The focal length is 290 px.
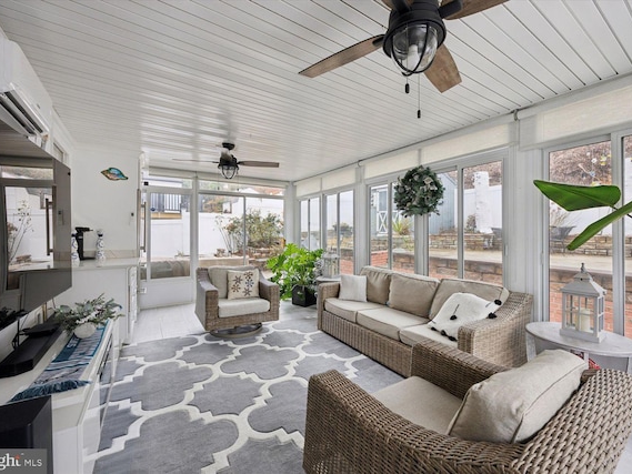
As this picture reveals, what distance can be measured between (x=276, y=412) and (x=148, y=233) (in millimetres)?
4431

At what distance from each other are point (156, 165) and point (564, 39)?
18.6ft

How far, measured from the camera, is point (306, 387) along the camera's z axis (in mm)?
2529

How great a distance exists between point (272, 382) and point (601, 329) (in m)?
2.60

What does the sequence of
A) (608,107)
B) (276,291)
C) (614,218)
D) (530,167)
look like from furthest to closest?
1. (276,291)
2. (530,167)
3. (608,107)
4. (614,218)

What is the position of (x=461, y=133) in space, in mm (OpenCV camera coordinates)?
(1698, -1201, 3357)

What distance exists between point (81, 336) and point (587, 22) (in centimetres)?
375

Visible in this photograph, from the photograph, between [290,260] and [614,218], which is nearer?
[614,218]

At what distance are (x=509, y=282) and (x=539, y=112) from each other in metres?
1.66

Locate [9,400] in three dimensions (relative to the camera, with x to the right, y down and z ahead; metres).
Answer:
(-1.31, 0.70, 1.30)

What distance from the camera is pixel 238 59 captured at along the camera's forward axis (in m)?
2.05

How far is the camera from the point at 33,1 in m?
1.54

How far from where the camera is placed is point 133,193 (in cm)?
436

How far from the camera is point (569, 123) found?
97.8 inches

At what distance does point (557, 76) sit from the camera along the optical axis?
2208 millimetres

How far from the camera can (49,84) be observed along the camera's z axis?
7.89ft

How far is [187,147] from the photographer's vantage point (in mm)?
4122

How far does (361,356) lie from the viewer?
3156mm

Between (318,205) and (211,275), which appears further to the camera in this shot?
(318,205)

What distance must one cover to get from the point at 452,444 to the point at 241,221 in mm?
5843

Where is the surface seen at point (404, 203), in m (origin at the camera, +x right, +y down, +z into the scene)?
(1.17, -0.44, 3.81)

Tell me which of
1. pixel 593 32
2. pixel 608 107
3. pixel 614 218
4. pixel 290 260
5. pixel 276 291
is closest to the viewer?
pixel 614 218

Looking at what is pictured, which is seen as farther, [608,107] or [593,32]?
[608,107]
